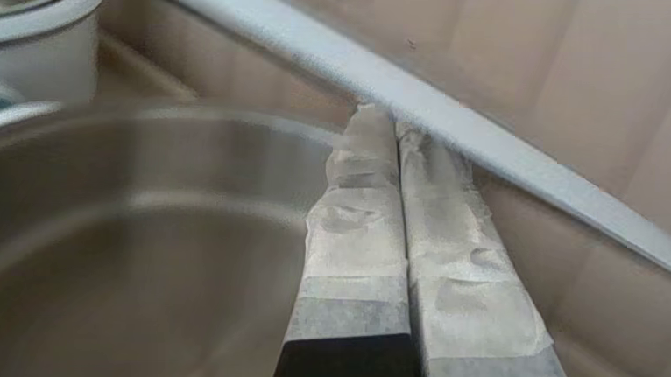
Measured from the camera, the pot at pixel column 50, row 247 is 35 cm away.
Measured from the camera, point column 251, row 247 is 40 cm away.
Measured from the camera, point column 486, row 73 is 38 cm away.
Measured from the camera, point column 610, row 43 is 32 cm away.
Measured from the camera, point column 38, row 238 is 35 cm away.
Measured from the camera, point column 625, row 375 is 39 cm away.
